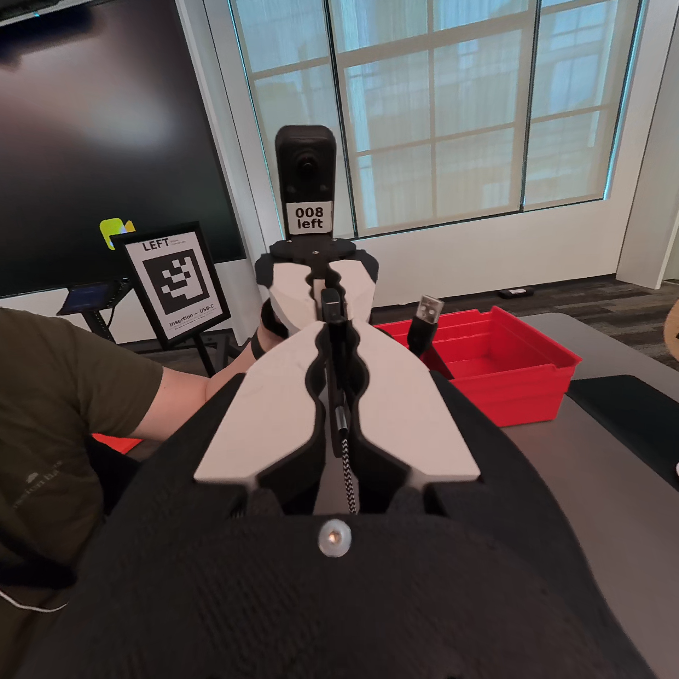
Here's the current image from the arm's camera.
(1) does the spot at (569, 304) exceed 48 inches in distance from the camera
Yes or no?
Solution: yes
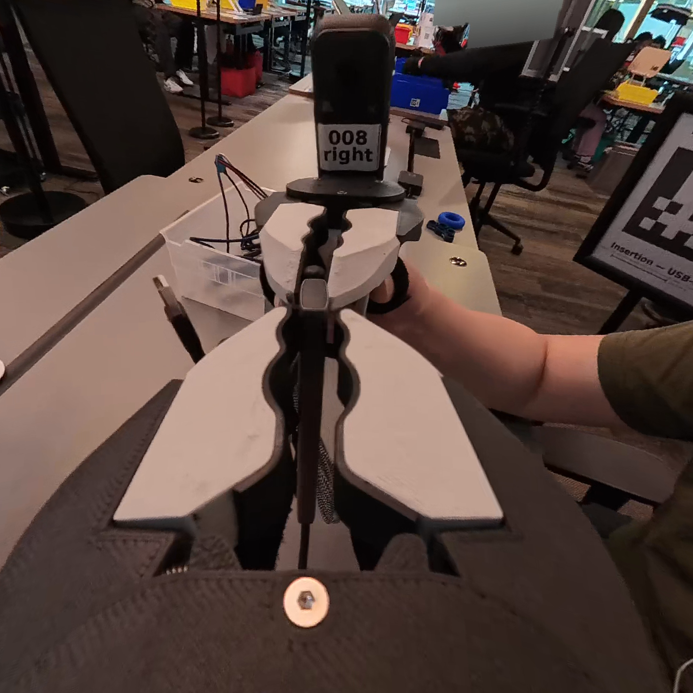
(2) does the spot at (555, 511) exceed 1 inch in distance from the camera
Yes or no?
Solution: yes
